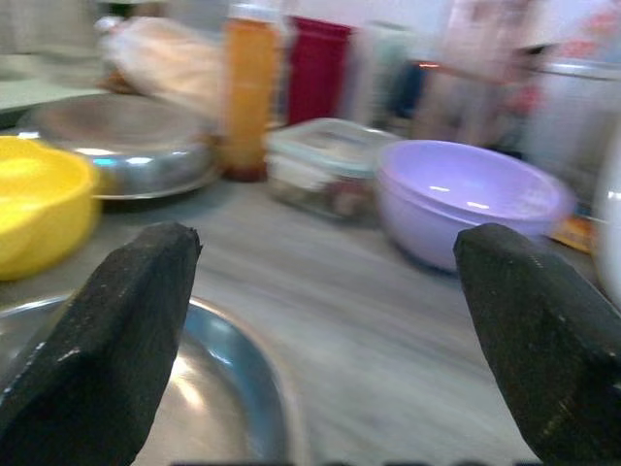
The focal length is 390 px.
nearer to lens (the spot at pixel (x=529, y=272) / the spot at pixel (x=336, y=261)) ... The spot at pixel (x=529, y=272)
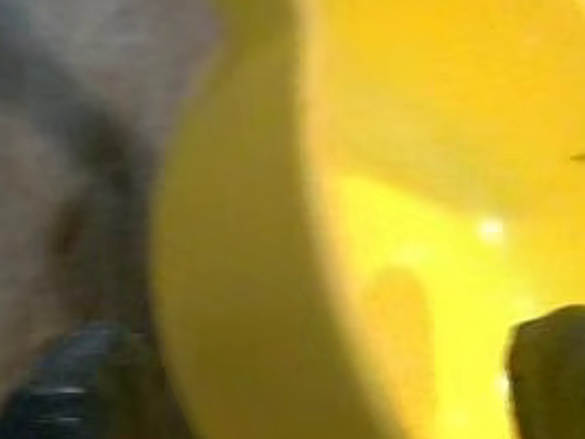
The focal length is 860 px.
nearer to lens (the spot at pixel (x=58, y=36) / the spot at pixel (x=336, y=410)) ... The spot at pixel (x=336, y=410)
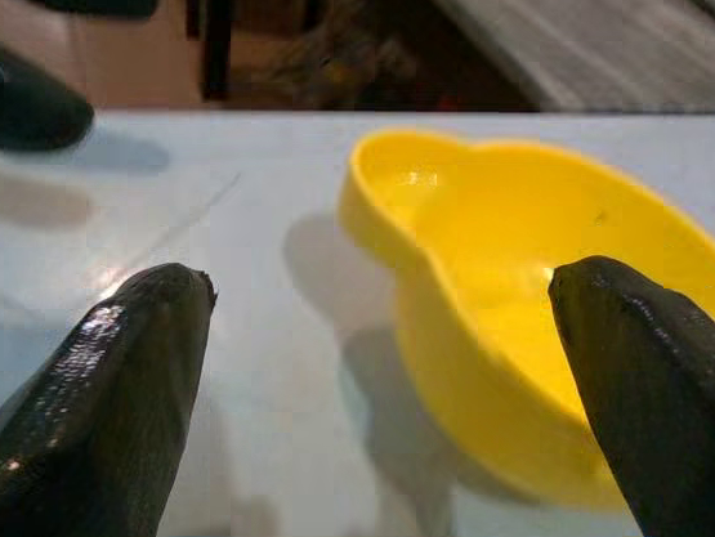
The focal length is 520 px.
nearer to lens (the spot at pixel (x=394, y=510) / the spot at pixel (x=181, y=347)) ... The spot at pixel (x=181, y=347)
